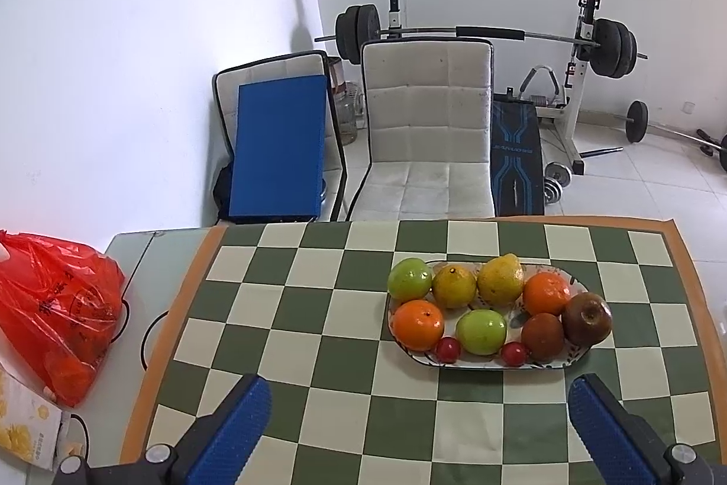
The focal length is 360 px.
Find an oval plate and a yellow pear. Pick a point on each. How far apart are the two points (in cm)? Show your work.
Oval plate: at (515, 315), depth ~ 46.2 cm
Yellow pear: at (502, 275), depth ~ 43.3 cm
Gap in the image plane ~ 5.9 cm
Depth gap = 46.2 - 43.3 = 2.9 cm
Distance = sqrt(gap in the image plane**2 + depth gap**2) = sqrt(5.9**2 + 2.9**2) = 6.6 cm
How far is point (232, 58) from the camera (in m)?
1.023
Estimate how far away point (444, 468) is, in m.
0.357
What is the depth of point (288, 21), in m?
1.368
